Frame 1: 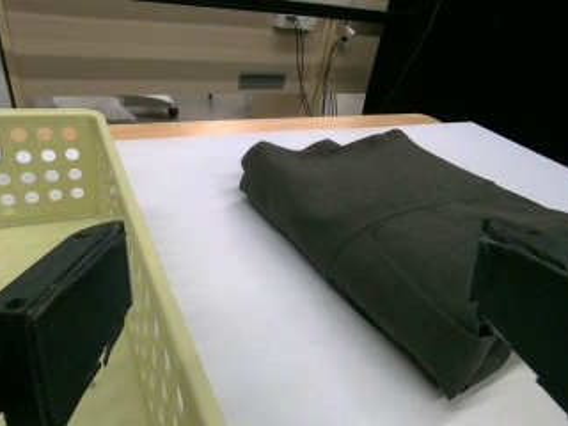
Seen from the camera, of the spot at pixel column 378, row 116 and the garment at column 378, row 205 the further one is the spot at pixel column 378, row 116.
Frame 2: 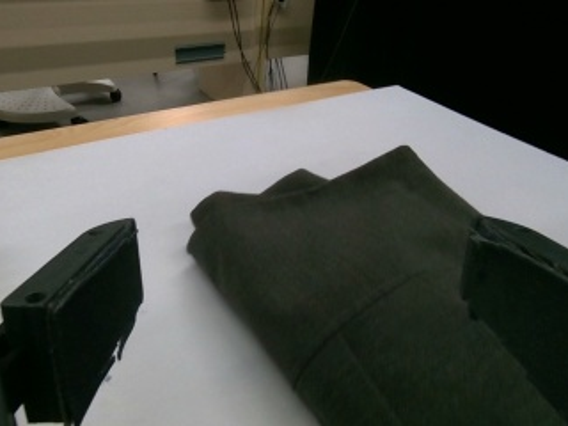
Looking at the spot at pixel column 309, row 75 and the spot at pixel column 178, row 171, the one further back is the spot at pixel column 309, row 75.
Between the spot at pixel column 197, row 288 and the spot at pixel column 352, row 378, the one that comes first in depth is the spot at pixel column 352, row 378.
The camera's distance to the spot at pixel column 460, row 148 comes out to 47.6 cm.
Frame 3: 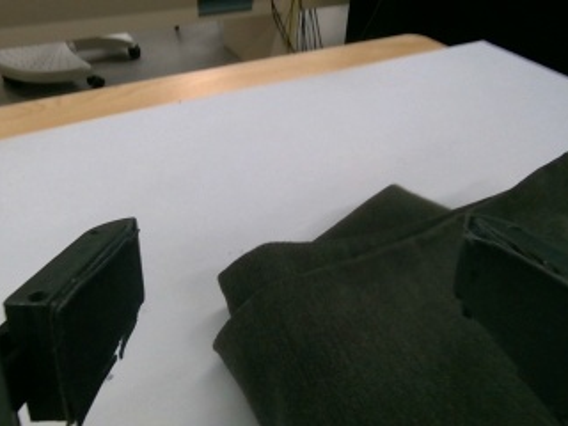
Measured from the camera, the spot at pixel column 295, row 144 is 29.5 cm away.
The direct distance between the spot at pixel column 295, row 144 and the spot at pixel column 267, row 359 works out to 18.3 cm.
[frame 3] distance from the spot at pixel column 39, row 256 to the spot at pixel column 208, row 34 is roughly 219.6 cm
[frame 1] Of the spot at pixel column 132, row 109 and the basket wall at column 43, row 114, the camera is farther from the spot at pixel column 132, row 109.
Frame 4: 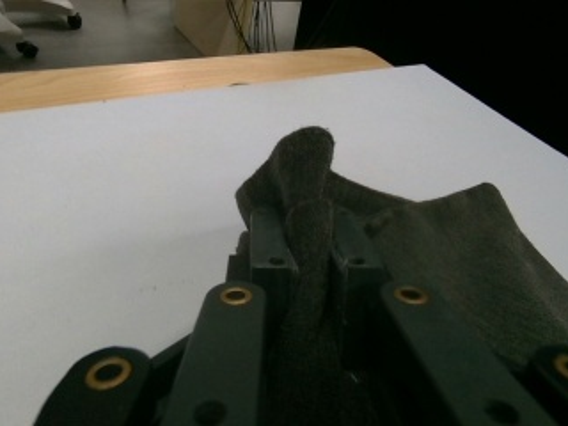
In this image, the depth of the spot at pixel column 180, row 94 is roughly 32.0 cm.
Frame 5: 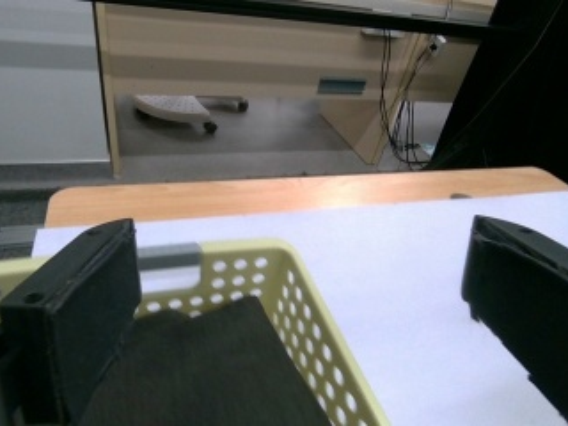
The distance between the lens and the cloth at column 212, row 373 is 21.1 cm.
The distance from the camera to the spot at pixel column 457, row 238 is 46.6 cm.
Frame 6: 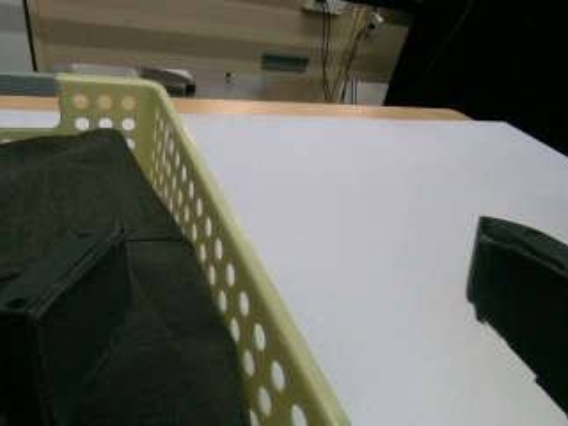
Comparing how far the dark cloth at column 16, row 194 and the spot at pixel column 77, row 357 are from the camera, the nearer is the spot at pixel column 77, row 357.
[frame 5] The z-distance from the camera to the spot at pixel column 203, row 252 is 25.6 cm.
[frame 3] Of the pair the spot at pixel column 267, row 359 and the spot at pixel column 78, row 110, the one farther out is the spot at pixel column 78, row 110.
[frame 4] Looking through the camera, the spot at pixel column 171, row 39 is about 178.8 cm away.
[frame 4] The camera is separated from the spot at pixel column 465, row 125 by 40.3 cm.
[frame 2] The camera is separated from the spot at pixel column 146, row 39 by 134.9 cm.
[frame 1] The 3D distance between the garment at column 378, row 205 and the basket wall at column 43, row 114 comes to 23.9 cm.
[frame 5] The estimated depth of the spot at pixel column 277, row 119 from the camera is 212.0 cm.
